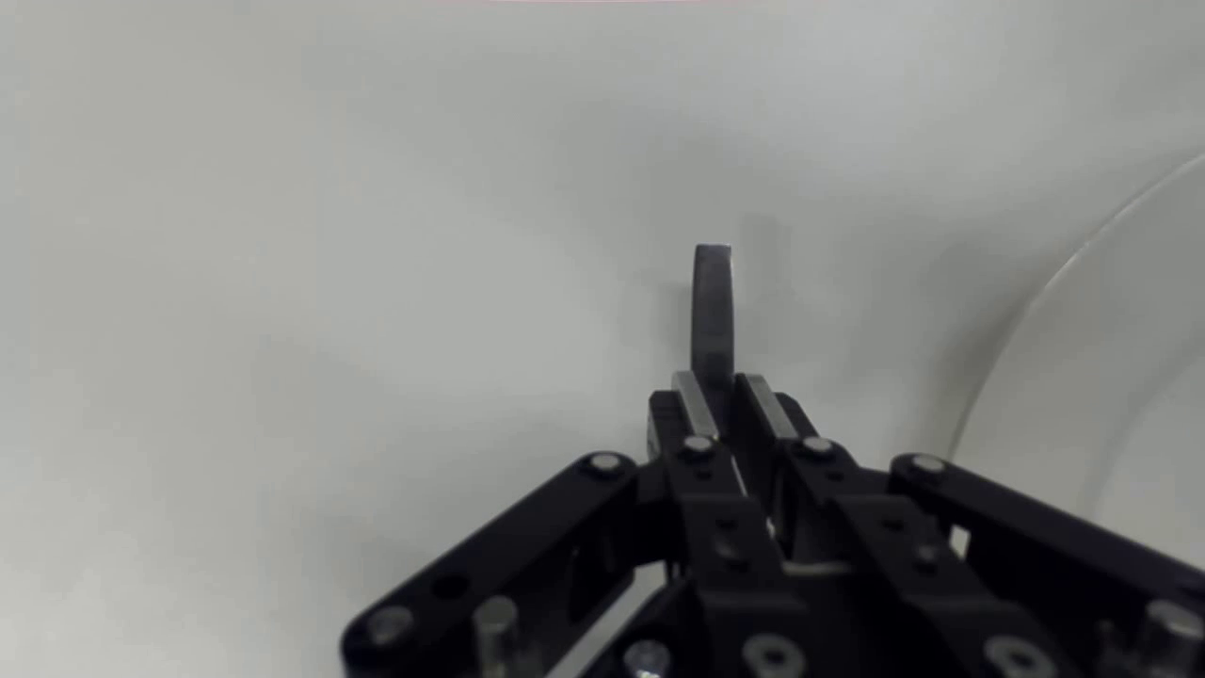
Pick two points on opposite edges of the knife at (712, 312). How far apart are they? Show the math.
True size ~ 4.2 cm
Edges: (712, 245), (712, 397)
Size in the image = 397 - 245 = 152 px
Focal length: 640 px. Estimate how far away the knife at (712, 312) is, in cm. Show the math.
Depth = focal length * true size / size in the image = 640 * 4.2 / 152 = 17.7 cm
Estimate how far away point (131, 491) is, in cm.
20.7
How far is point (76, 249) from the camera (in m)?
0.210
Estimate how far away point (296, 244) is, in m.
0.202
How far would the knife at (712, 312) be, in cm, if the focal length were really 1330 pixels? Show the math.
Depth = focal length * true size / size in the image = 1330 * 4.2 / 152 = 36.8 cm
